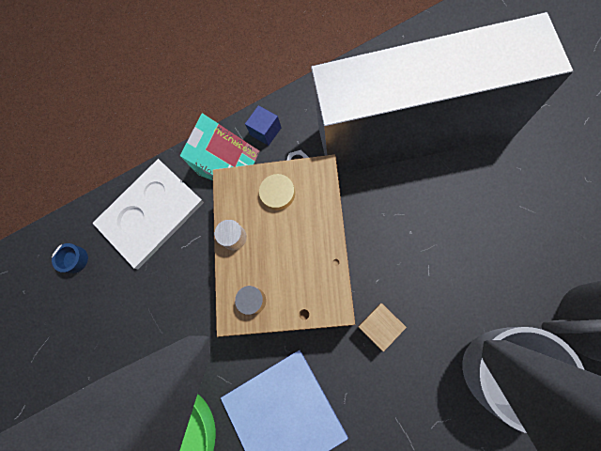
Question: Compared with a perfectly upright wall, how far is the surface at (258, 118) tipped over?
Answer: 90 deg.

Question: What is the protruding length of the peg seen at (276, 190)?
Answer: 0.4 in.

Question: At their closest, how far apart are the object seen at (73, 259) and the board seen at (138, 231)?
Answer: 1.2 in.

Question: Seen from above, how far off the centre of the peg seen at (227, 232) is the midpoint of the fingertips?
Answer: 5.6 in.

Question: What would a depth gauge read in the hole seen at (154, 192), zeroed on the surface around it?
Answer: 0.2 in.

